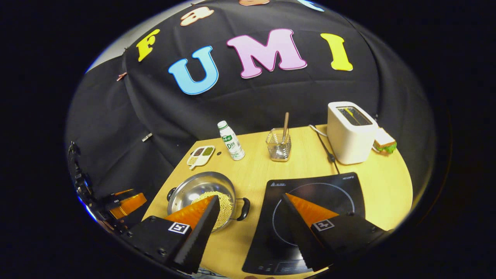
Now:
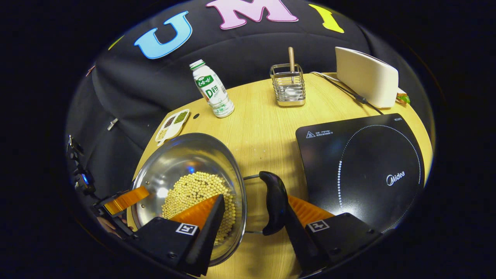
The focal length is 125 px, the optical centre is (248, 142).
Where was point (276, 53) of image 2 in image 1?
[284, 102]
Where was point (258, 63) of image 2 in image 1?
[269, 112]
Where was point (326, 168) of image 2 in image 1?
[272, 202]
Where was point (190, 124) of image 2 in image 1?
[214, 159]
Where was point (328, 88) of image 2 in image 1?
[313, 144]
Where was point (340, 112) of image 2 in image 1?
[310, 168]
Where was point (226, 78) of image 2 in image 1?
[243, 123]
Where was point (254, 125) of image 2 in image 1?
[253, 170]
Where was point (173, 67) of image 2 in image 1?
[203, 105]
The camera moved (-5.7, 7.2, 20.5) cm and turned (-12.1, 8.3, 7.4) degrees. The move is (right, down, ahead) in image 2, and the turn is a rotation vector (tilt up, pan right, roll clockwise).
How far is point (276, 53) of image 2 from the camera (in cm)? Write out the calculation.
In image 1: (284, 102)
Lens distortion: too large to triangulate
Depth: about 44.3 cm
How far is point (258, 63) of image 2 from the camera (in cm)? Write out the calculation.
In image 1: (269, 112)
Lens distortion: too large to triangulate
Depth: about 49.3 cm
